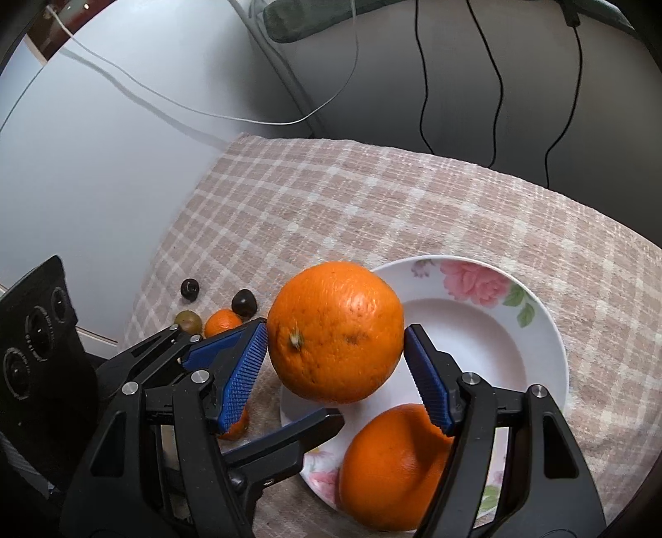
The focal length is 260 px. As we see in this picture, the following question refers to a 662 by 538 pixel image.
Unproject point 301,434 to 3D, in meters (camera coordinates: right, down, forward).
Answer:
(-0.012, 0.062, 0.076)

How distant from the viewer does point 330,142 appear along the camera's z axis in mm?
296

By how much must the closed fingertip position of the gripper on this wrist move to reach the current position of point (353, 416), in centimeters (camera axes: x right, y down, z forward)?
(1.2, 6.8, 1.9)

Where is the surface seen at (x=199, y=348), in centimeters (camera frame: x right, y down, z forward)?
(-7.5, 4.9, 12.3)

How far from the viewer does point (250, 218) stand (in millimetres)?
288

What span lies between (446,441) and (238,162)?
0.420m

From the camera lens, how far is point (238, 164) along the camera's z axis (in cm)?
36.2

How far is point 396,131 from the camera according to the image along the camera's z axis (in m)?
0.389

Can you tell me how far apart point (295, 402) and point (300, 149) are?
0.288 meters

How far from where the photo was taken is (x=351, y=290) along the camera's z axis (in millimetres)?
105

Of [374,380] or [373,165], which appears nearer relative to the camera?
[374,380]

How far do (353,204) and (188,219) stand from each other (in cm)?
27.3

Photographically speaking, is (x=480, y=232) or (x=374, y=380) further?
(x=480, y=232)

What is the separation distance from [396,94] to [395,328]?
0.359m

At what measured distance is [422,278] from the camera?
154 millimetres

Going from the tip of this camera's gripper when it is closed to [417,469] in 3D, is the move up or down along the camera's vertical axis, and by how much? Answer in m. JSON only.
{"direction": "down", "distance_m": 0.050}

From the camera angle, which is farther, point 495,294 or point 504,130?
point 504,130

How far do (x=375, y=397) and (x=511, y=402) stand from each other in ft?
0.347

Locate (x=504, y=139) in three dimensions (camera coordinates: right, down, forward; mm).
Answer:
(235, -168, 261)

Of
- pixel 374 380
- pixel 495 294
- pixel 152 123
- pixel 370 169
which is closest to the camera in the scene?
pixel 374 380

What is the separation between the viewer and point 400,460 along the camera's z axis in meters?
0.081

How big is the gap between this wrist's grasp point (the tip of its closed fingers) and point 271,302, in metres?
0.111

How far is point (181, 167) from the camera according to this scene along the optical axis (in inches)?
14.00

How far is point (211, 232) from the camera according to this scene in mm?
309

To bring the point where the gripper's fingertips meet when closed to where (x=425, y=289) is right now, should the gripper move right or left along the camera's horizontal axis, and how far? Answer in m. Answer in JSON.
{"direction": "right", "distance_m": 0.058}

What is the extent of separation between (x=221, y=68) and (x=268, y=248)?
356 millimetres

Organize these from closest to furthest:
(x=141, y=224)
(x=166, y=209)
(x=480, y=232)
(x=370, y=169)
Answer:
(x=480, y=232) < (x=370, y=169) < (x=141, y=224) < (x=166, y=209)
